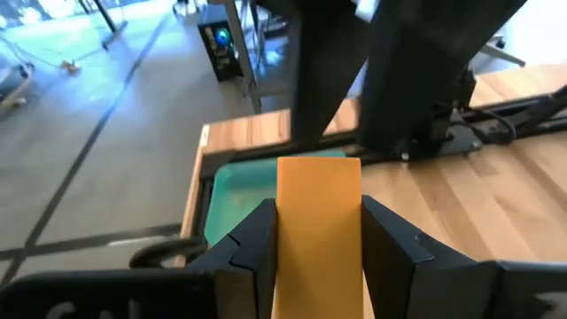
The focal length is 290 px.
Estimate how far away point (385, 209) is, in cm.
9.2
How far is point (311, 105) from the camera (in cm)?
12.3
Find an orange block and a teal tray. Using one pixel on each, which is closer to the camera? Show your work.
Orange block: at (320, 191), depth ≈ 9.9 cm
Teal tray: at (244, 180), depth ≈ 44.8 cm
Comparison: 9.9 < 44.8
Answer: orange block
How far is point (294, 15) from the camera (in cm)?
12.2
